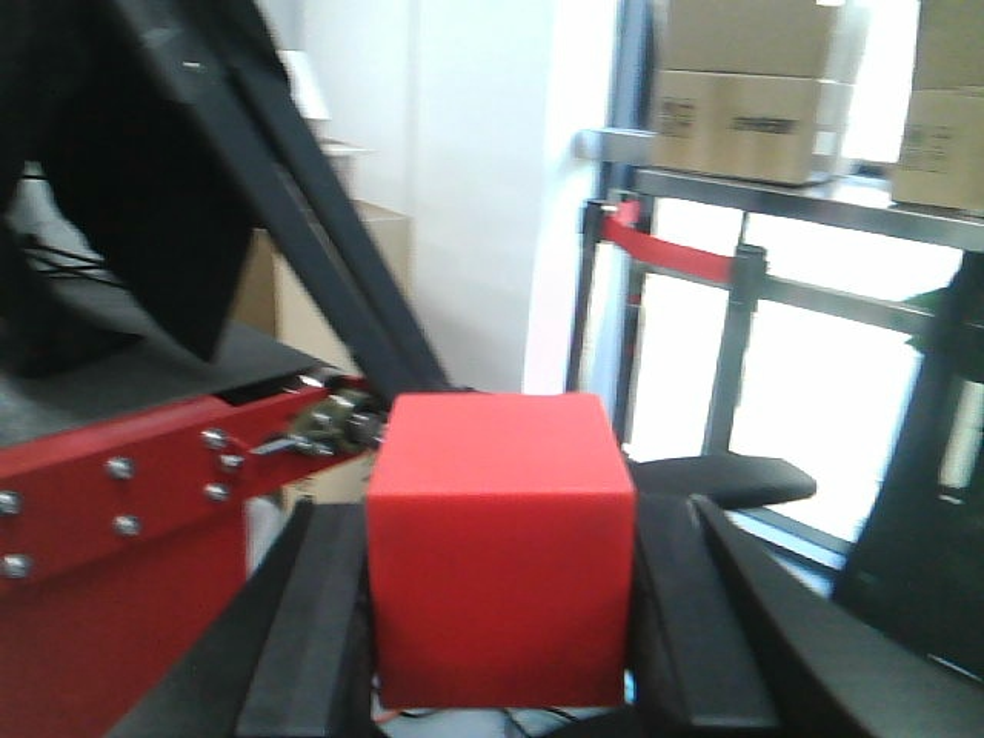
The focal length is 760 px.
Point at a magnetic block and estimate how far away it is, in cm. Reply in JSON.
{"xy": [498, 546], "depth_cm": 9.1}
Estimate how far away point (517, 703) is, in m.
0.098
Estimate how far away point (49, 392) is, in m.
0.721
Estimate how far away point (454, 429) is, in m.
0.105
